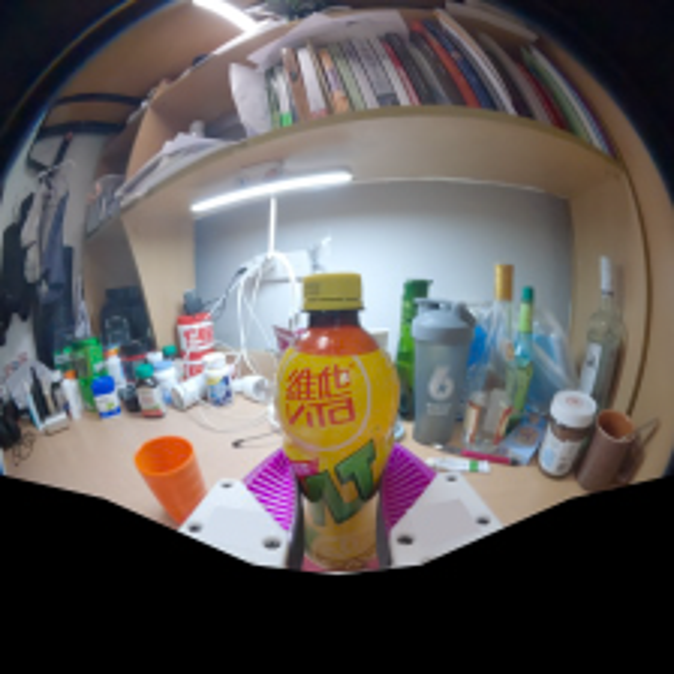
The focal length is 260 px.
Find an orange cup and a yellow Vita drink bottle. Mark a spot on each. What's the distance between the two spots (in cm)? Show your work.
Orange cup: pixel (170, 476), depth ≈ 16.9 cm
Yellow Vita drink bottle: pixel (335, 407), depth ≈ 9.2 cm
Difference in the image plane ≈ 17.7 cm
Depth difference = 16.9 − 9.2 = 7.7 cm
Total distance = √(difference in the image plane² + depth difference²) = √(17.7² + 7.7²) = 19.3 cm
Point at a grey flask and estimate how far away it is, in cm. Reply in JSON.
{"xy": [443, 368], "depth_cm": 32.8}
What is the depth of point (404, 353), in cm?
43.7
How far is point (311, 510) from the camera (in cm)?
10.8
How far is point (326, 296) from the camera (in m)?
0.10
